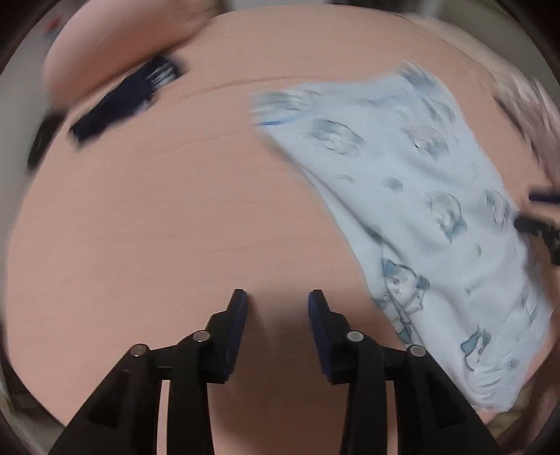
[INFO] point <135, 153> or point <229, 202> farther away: point <135, 153>
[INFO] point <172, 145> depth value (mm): 185
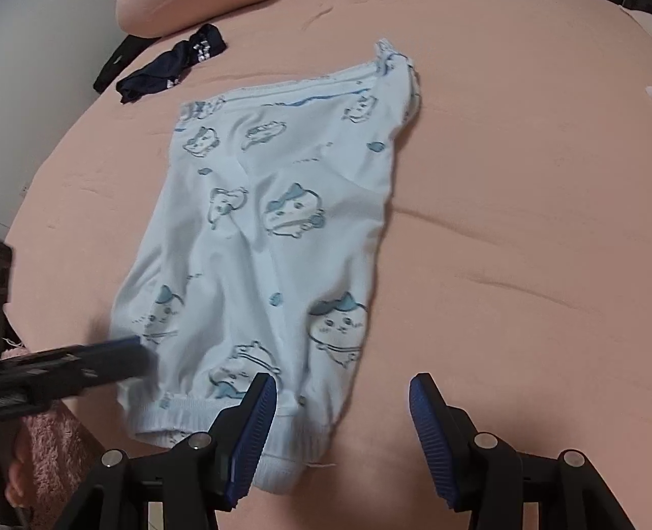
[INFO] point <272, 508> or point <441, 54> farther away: point <441, 54>
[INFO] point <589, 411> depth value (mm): 122
